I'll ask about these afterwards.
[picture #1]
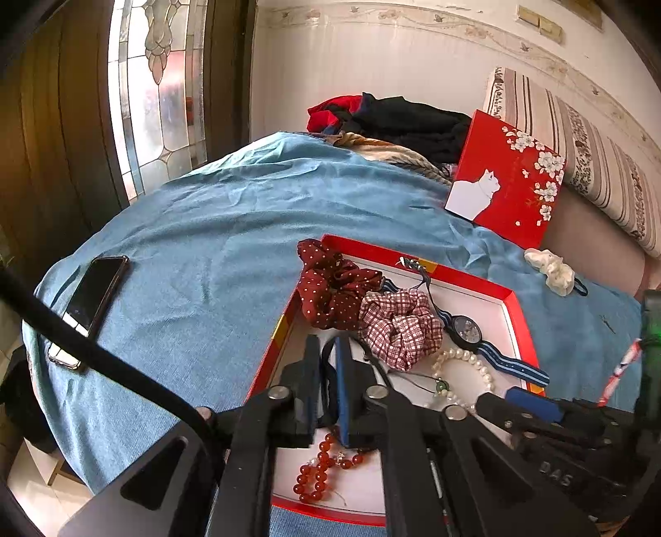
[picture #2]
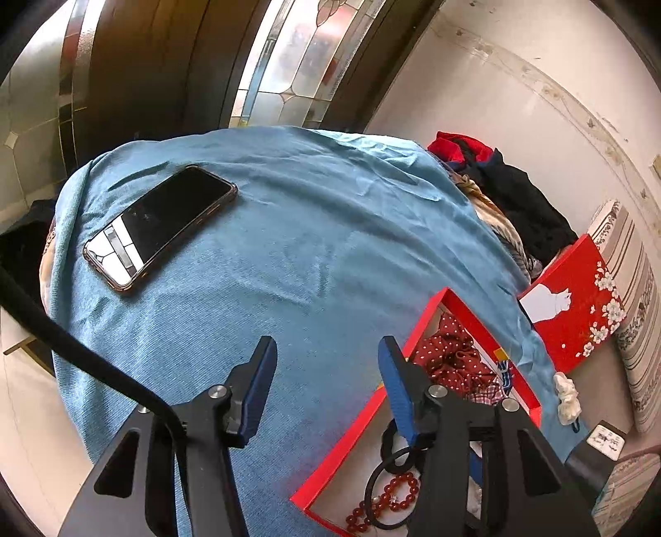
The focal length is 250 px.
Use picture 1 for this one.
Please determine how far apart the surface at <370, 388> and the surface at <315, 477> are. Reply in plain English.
Close to 0.111 m.

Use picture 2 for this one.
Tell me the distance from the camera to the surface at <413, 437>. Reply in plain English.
Depth: 0.062 m.

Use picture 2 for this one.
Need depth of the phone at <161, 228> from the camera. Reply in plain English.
Its depth is about 0.184 m.

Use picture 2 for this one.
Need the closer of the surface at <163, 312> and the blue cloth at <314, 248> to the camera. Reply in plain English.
The surface at <163, 312>.

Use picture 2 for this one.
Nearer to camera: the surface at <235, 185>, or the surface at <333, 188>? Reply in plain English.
The surface at <235, 185>, by the look of it.

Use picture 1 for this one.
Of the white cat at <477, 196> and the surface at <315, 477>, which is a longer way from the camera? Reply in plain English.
It would be the white cat at <477, 196>.

